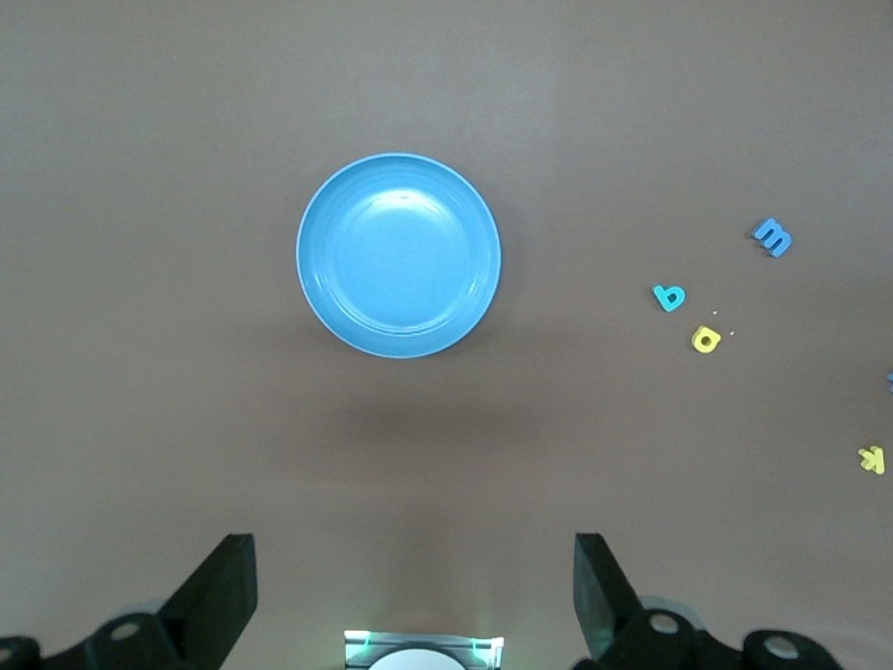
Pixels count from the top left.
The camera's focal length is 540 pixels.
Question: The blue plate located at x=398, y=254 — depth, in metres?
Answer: 0.541m

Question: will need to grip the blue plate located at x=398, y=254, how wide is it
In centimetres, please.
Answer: 19.7cm

